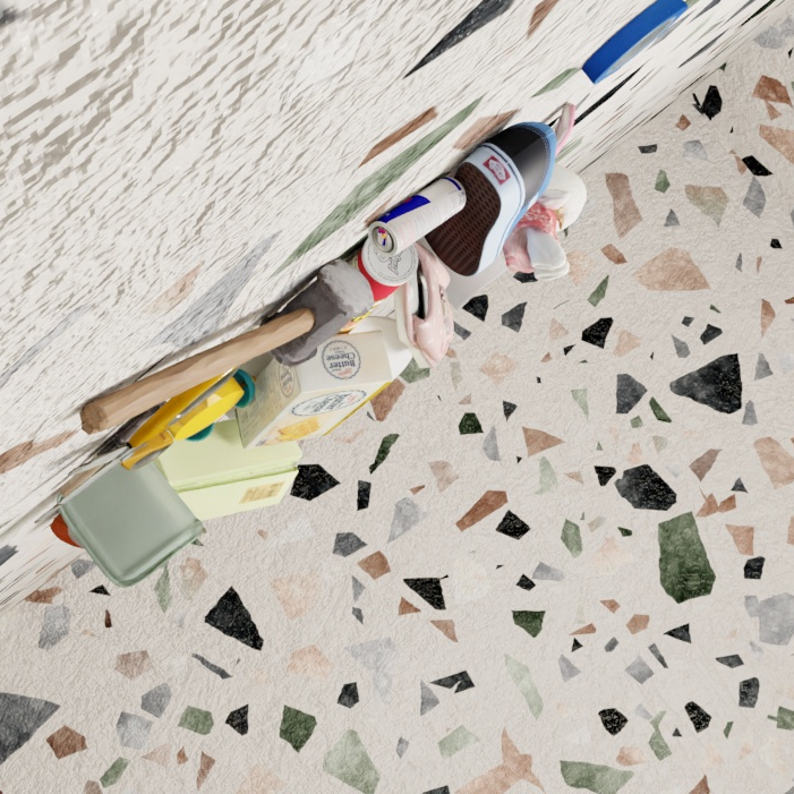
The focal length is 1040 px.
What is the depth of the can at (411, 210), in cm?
86.6
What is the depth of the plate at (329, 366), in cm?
122.1
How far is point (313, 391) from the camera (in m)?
1.075
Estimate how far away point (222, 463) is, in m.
1.148
